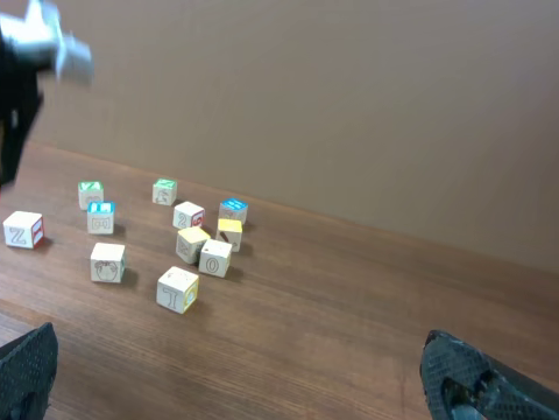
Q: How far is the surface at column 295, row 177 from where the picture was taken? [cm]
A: 62.5 cm
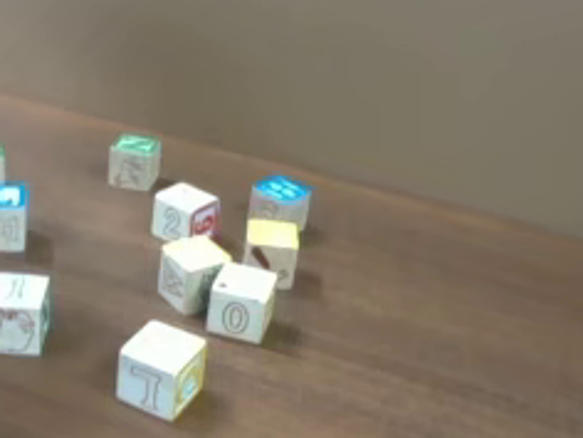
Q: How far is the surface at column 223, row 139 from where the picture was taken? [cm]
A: 66.5 cm
